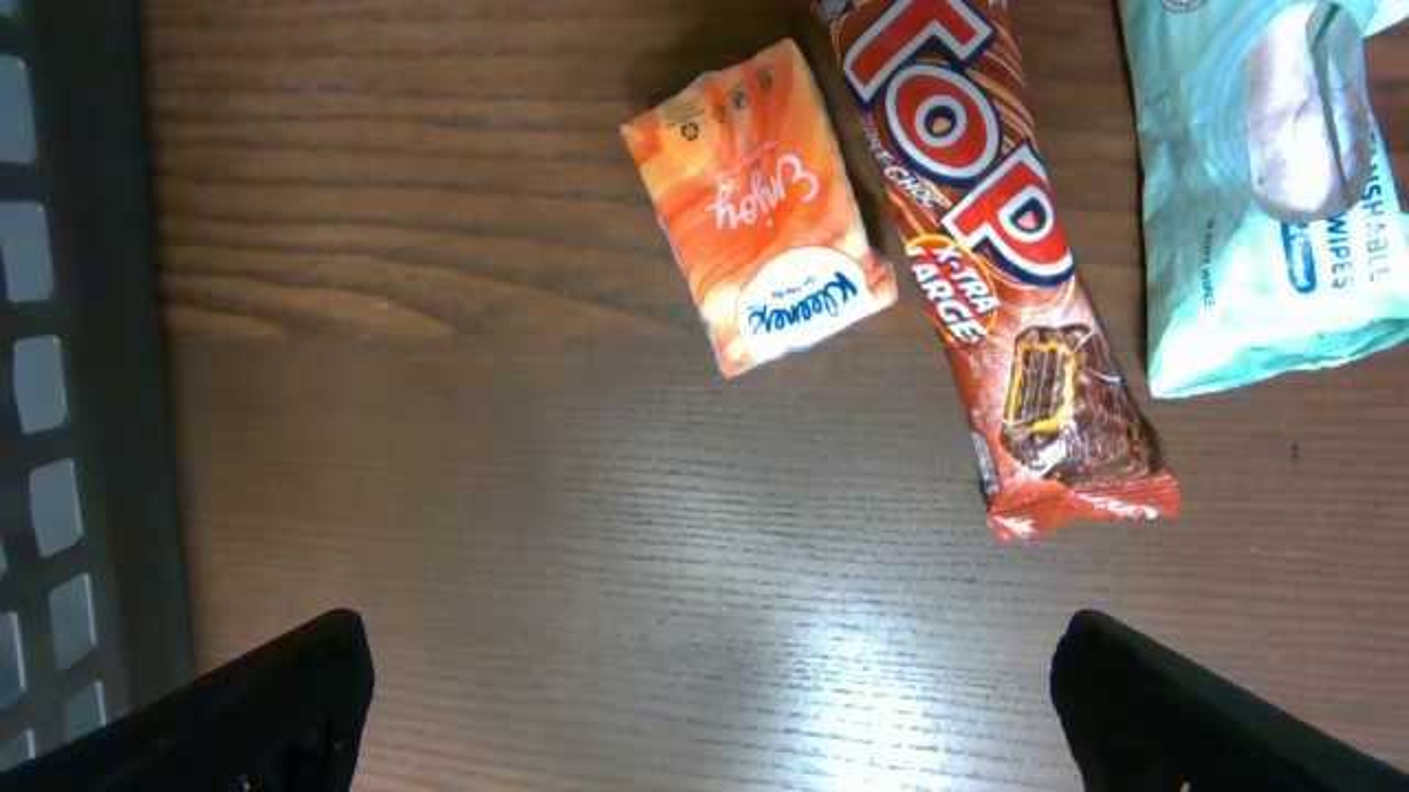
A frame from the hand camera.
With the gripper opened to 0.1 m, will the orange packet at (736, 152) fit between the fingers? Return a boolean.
true
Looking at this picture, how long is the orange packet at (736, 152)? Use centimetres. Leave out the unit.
7.4
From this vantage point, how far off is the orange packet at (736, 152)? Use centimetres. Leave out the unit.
18.3
